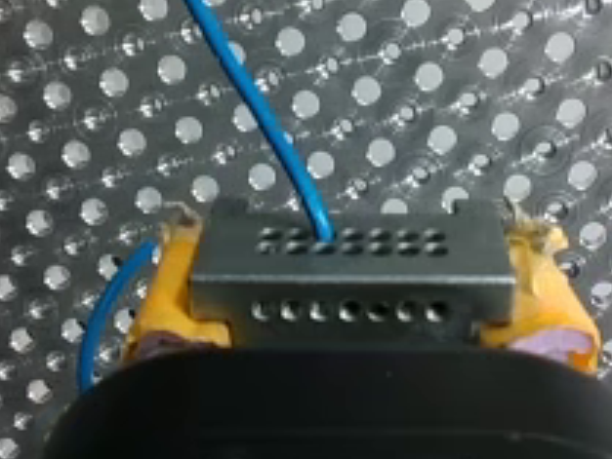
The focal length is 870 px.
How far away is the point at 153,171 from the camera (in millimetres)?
295

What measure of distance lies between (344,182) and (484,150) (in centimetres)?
4.6

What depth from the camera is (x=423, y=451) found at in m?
0.076

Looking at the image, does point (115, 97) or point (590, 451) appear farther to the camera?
point (115, 97)

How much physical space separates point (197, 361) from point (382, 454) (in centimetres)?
2.2

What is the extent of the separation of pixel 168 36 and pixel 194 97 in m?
0.021

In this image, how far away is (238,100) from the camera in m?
0.284

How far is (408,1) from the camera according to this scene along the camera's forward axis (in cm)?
26.4

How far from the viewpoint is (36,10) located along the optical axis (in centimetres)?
28.6

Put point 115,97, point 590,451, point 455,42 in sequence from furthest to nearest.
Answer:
point 115,97 > point 455,42 > point 590,451

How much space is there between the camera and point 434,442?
7.7cm

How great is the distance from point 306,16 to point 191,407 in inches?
8.14

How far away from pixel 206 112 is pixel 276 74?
0.027 metres

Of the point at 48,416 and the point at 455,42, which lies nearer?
the point at 455,42

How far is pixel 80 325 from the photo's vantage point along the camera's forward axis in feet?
1.037

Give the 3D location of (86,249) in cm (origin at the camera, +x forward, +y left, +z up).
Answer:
(30.7, 7.5, -0.7)

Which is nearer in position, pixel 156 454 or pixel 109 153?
pixel 156 454

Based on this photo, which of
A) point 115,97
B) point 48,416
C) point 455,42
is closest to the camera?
point 455,42

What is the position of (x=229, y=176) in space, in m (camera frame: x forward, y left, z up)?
(0.291, 0.025, 0.017)

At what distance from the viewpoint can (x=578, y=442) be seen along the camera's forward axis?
77mm

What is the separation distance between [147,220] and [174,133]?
32mm

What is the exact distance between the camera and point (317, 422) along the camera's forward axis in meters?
0.080

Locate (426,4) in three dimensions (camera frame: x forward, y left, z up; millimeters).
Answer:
(264, -37, 69)
